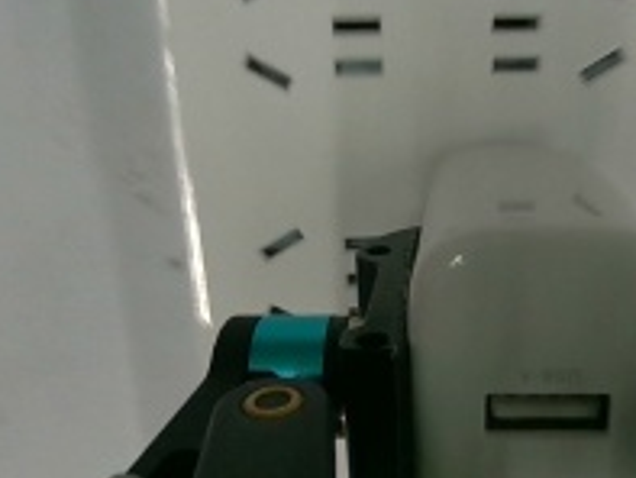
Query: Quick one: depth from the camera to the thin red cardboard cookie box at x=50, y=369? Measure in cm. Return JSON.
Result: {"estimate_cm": null}
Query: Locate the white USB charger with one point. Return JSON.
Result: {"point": [553, 392]}
